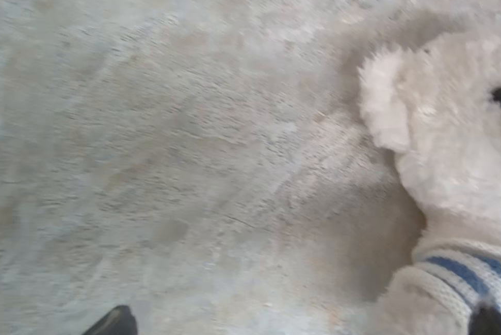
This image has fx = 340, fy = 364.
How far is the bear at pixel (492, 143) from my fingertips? Approx. 13.1cm.
